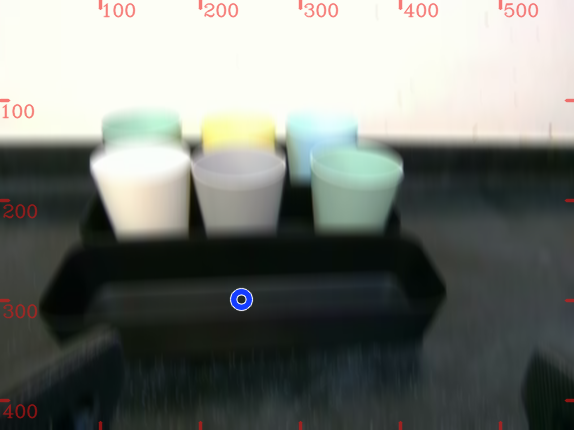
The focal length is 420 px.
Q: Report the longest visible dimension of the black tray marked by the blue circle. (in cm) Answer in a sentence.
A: Tip to tip, the black tray marked by the blue circle measures about 25.8 centimeters.
